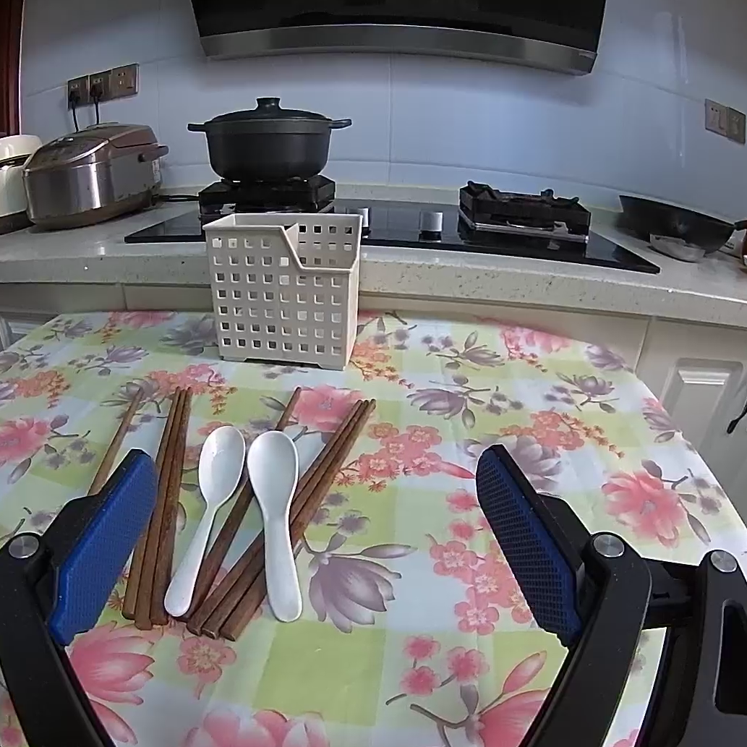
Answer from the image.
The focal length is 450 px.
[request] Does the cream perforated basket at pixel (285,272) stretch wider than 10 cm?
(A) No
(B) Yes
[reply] B
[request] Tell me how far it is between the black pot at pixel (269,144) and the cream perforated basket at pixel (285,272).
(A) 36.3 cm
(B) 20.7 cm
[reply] A
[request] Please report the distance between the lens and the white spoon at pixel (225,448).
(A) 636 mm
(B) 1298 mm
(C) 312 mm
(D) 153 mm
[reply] C
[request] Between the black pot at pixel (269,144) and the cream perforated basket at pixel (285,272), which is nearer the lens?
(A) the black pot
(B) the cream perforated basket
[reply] B
